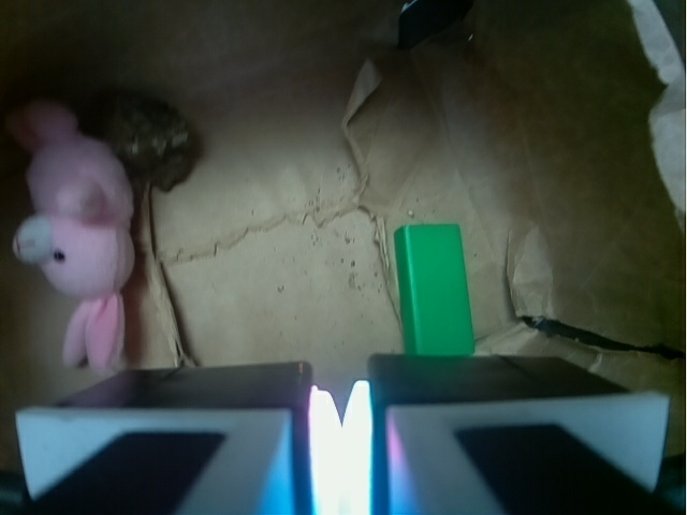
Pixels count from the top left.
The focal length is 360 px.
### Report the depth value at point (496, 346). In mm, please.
Roughly 182 mm

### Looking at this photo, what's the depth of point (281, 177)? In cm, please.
Roughly 18.5 cm

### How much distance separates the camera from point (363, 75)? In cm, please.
Roughly 16.4 cm

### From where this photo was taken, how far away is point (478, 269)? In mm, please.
Roughly 189 mm

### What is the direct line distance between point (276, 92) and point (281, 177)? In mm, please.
Roughly 46 mm

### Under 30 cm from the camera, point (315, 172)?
Yep

